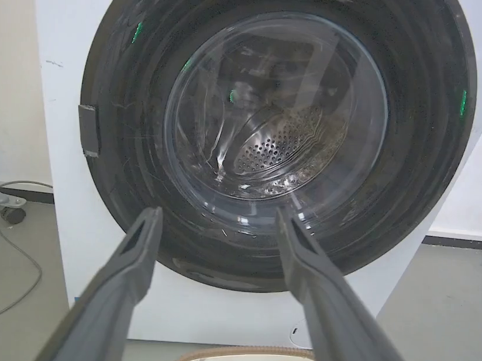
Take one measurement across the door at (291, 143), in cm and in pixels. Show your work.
Physical size ≈ 48.5 cm
Edge pixels: (82, 143), (465, 143)
Size in pixels = 465 - 82 = 383 px
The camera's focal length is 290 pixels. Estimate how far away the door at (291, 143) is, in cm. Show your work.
Depth = focal length · physical size / size in pixels = 290 · 48.5 / 383 = 36.7 cm
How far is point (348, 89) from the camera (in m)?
0.400
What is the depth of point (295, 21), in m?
0.342
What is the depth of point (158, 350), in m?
0.603
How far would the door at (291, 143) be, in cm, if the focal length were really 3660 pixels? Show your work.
Depth = focal length · physical size / size in pixels = 3660 · 48.5 / 383 = 463.5 cm
